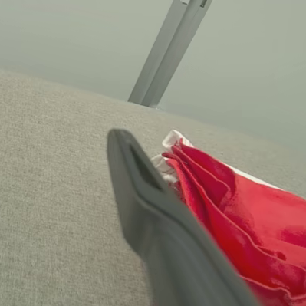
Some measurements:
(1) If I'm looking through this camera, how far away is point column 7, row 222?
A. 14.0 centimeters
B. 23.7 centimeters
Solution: B
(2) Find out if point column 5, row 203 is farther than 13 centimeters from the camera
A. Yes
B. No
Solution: A
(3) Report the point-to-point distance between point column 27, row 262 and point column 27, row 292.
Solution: 1.9 centimeters
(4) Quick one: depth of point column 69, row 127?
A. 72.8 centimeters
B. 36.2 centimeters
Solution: B
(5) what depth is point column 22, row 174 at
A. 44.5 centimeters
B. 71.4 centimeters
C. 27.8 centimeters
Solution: C
